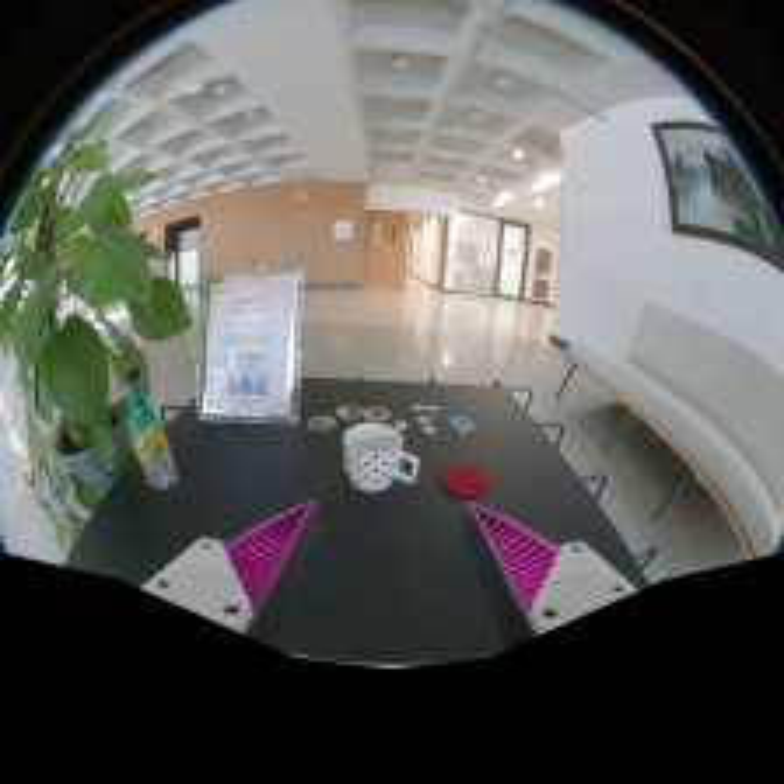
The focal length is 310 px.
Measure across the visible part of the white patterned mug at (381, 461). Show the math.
True size ~ 11.0 cm
Edge pixels: (381, 425), (381, 491)
Size in the image = 491 - 425 = 66 px
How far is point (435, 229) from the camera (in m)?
6.921
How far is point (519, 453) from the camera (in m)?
0.590
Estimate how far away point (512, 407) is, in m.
0.785
